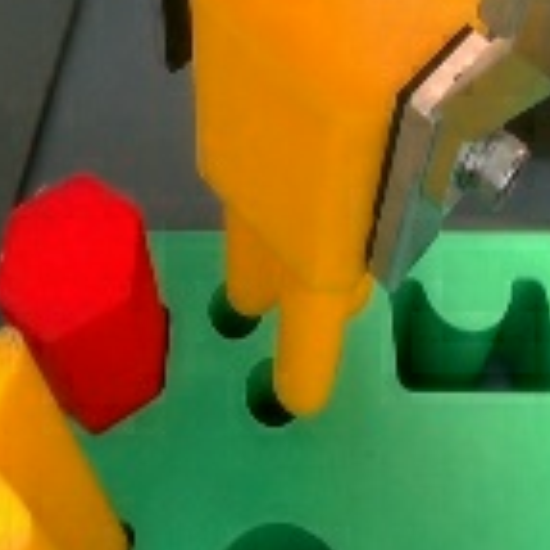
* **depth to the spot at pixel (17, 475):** 12.5 cm
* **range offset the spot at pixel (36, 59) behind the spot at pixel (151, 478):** 14.8 cm
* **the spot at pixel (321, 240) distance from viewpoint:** 14.0 cm
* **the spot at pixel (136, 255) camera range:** 19.3 cm
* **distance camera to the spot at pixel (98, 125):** 35.8 cm
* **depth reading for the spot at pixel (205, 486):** 21.1 cm
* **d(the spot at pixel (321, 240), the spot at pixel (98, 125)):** 25.6 cm
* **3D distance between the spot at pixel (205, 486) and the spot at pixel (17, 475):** 9.4 cm
